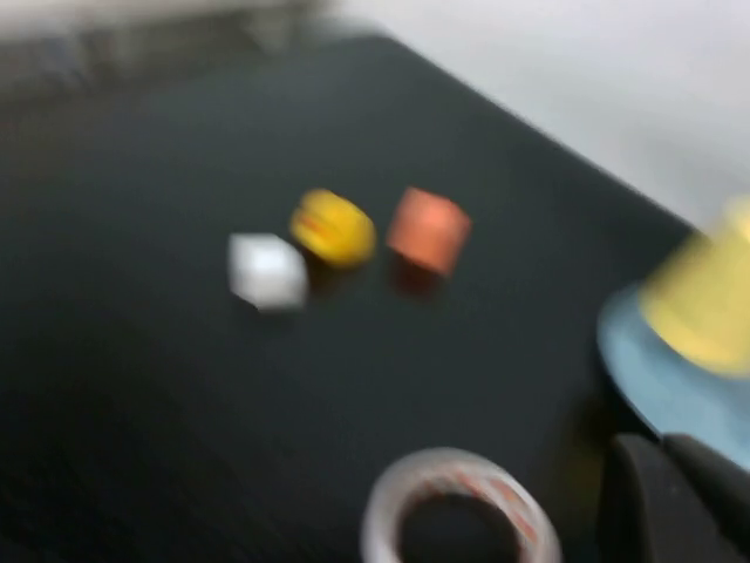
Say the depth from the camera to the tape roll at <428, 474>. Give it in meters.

Around 0.365 m.

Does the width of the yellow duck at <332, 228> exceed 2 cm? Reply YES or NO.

YES.

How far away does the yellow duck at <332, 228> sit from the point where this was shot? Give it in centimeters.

Around 47.5 cm.

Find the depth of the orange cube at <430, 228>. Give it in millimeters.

Around 484 mm.

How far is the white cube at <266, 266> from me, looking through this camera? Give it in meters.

Around 0.435 m.

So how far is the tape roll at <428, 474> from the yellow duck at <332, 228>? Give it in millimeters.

Around 184 mm.

